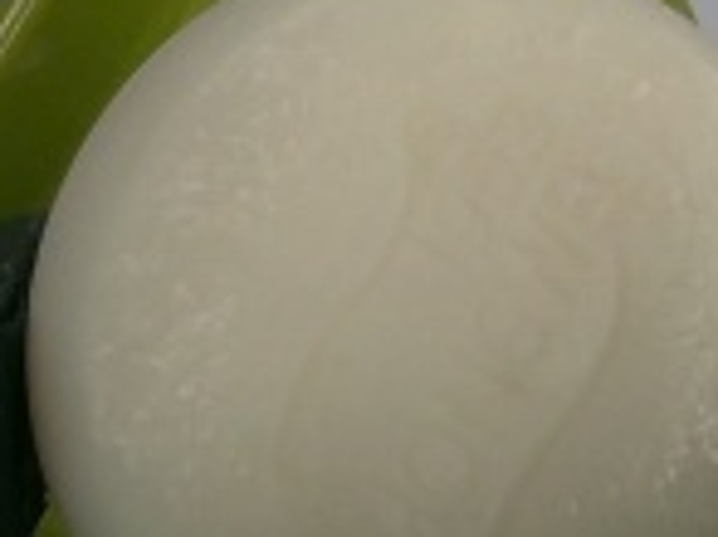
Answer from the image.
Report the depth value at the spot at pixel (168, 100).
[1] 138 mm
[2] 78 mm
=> 2
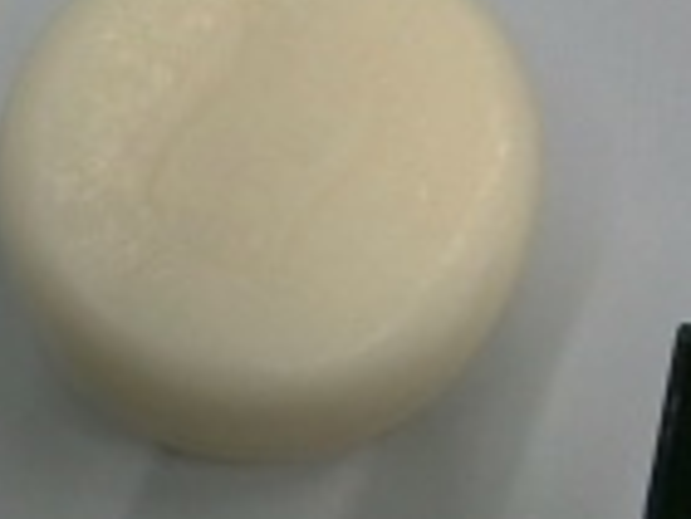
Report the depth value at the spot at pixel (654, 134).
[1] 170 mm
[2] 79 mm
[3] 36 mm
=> 1
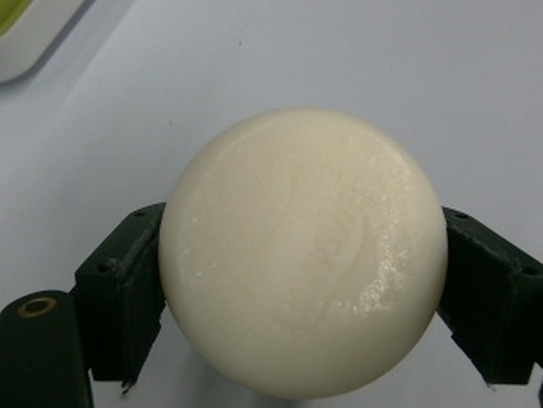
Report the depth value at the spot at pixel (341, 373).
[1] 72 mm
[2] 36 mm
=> 1
